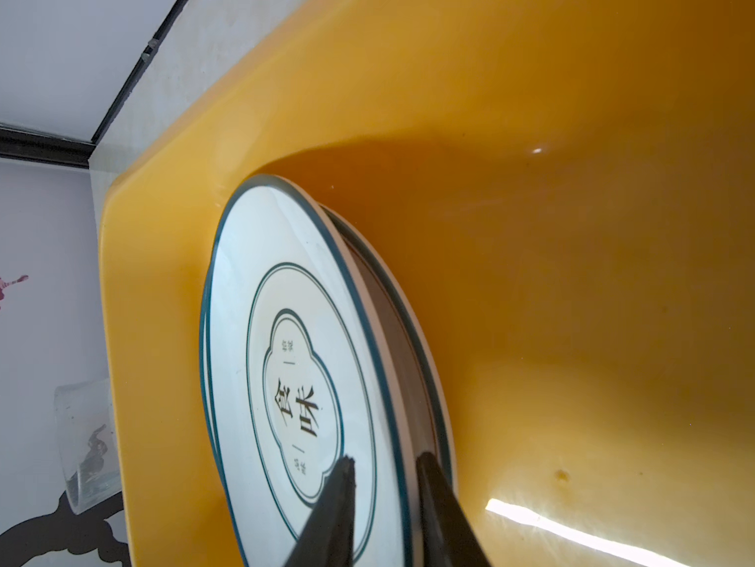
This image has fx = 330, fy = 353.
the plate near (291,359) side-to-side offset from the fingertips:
0.041 m left.
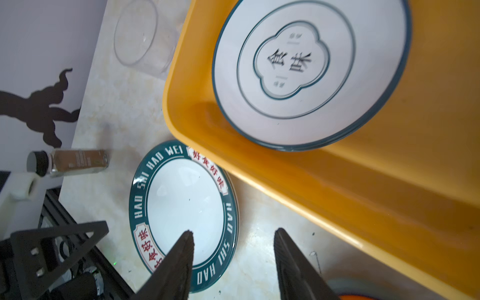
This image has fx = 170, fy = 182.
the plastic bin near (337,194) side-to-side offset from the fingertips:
0.113 m right.
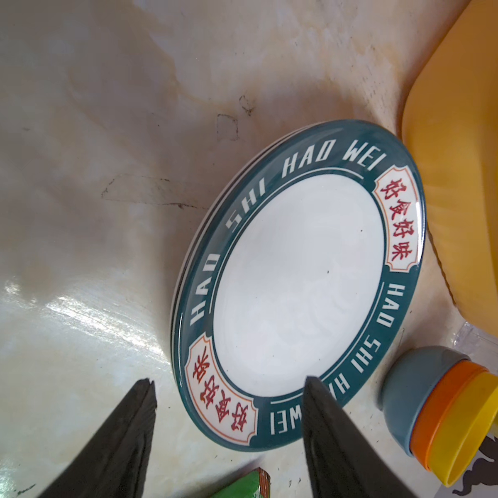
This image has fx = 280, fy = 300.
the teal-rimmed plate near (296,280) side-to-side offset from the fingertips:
0.049 m right.
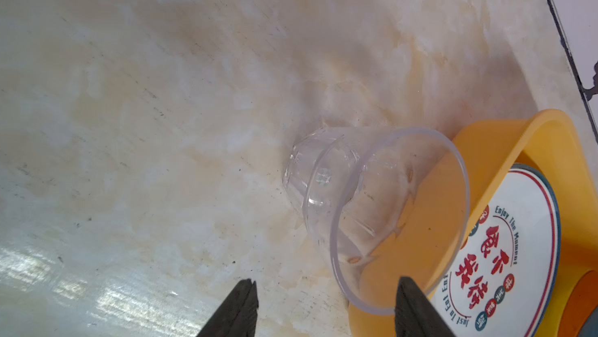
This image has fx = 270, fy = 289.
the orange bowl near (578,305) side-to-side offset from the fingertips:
0.262 m right.
